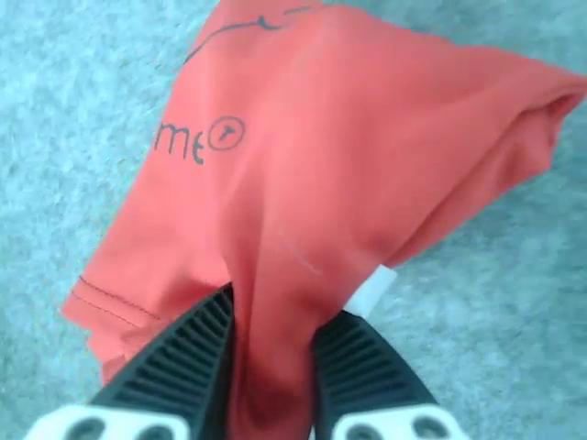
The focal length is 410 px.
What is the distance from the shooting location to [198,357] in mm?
94

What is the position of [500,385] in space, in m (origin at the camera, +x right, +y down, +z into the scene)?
(0.084, 0.071, 0.177)

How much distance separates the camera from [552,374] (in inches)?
6.80

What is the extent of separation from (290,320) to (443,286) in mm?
96

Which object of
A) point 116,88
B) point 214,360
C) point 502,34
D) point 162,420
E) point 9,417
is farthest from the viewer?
point 9,417

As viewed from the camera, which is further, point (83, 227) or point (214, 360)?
point (83, 227)

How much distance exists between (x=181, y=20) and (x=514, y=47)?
0.147 metres

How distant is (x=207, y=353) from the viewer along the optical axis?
0.315ft

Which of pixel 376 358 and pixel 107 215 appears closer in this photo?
pixel 376 358

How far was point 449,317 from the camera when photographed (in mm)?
179

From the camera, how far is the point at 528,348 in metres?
0.174

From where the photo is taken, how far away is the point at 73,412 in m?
0.074

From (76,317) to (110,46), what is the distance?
5.20 inches

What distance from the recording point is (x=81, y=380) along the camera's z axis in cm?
22.2

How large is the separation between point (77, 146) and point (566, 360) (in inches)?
9.73

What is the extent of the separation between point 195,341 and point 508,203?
0.137 m

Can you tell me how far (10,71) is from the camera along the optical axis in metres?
0.218

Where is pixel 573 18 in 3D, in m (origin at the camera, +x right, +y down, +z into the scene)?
(0.106, -0.079, 0.161)

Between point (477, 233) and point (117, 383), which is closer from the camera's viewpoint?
point (117, 383)

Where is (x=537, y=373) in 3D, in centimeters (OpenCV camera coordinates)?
(9.8, 6.4, 17.4)

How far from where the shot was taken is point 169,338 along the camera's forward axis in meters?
0.098

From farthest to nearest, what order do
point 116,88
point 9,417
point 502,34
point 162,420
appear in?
point 9,417
point 116,88
point 502,34
point 162,420

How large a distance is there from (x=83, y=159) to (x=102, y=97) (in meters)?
0.032
